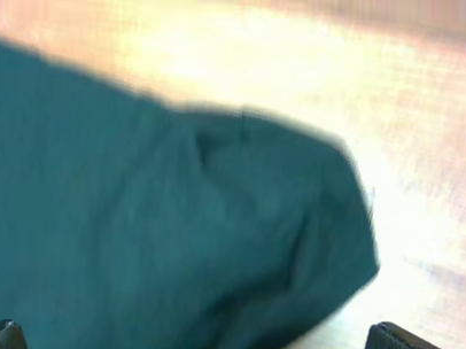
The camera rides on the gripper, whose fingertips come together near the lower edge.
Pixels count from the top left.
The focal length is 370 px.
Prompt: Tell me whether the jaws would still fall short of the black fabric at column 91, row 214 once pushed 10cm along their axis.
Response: Yes.

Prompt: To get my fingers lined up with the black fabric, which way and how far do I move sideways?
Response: Left: 7.7cm.

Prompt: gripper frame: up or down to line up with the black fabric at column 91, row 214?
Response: Down.

